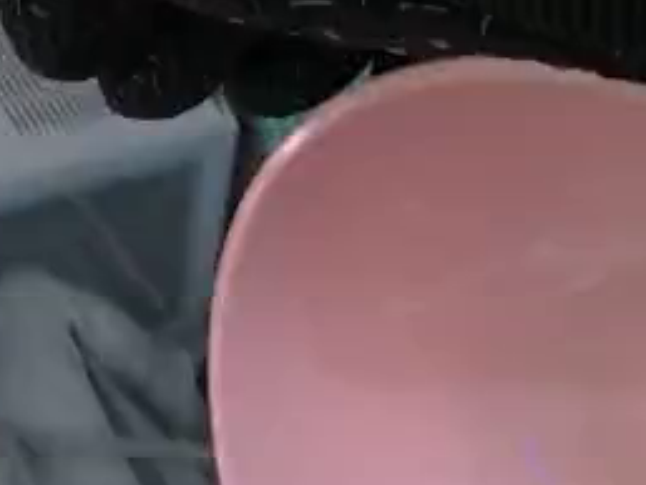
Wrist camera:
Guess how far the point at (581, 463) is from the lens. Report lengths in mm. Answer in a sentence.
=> The camera is 184mm from the point at (581, 463).
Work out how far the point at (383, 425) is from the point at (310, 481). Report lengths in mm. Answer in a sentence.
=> My estimate is 17mm.
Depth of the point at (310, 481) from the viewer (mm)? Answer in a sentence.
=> I'd estimate 190mm.
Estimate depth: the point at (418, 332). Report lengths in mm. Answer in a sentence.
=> Its depth is about 177mm.
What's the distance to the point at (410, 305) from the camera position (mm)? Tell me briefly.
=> 172mm from the camera.
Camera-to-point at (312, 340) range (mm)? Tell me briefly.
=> 178mm or so.
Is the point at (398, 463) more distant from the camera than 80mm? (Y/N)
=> Y.
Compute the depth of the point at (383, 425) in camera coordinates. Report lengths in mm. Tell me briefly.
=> Depth: 188mm.
